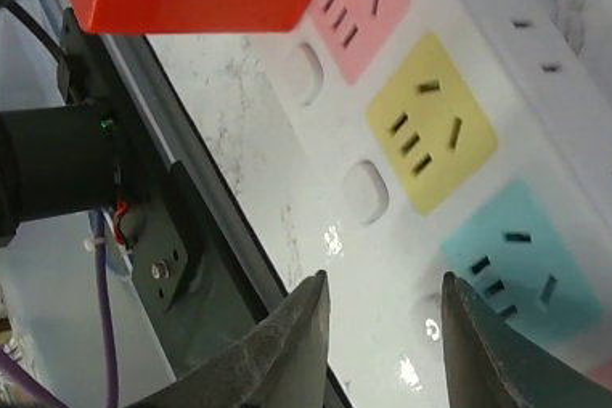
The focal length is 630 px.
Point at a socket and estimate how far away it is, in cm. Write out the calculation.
Position in the image: (436, 137)
Endpoints: (396, 71), (462, 182)
Span in the image = sqrt((462 - 396)**2 + (182 - 71)**2) = 129 px
Real span ~ 3.3 cm
Depth = focal length * real span / span in the image = 630 * 3.3 / 129 = 16.1 cm
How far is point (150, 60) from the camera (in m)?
0.350
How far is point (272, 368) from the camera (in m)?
0.090
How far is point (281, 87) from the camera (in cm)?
19.7
